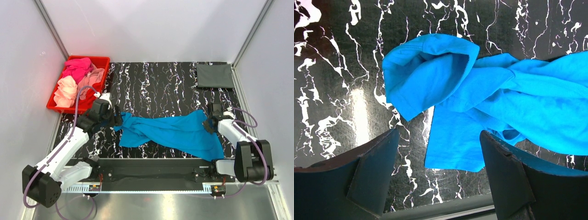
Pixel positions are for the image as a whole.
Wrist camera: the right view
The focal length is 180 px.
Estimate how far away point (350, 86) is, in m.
0.236
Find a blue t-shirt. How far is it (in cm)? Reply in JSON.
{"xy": [455, 147], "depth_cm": 28.4}
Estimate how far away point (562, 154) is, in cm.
34.4
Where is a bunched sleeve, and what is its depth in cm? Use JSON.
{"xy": [427, 78], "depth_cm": 22.5}
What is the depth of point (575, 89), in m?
0.292
